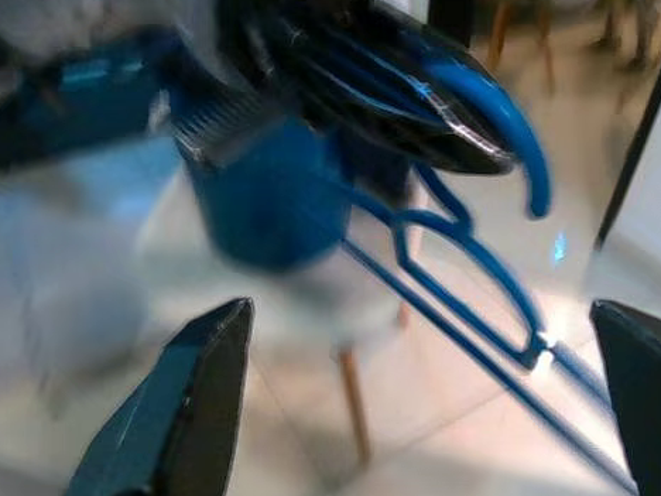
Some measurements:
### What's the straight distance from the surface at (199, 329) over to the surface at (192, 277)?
The distance is about 89.9 cm.

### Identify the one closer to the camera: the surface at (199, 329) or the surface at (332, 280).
Going with the surface at (199, 329).

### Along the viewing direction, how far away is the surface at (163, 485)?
Its depth is about 7.0 cm.

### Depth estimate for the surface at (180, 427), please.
The camera is 7.5 cm from the surface at (180, 427).

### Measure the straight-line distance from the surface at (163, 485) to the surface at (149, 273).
Around 95.3 cm.

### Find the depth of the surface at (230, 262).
Its depth is about 96.5 cm.

